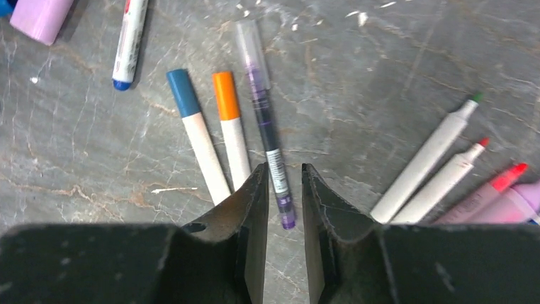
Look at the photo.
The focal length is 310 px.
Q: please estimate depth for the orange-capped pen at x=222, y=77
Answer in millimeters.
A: Roughly 192 millimetres.
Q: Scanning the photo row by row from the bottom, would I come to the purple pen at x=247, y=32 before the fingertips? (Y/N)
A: N.
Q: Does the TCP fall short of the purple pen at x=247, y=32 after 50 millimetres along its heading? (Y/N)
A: Y
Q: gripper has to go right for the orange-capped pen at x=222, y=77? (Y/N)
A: N
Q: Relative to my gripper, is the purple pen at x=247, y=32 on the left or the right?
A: Going by the photo, left.
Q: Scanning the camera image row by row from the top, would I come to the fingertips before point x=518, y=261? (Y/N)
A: Y.
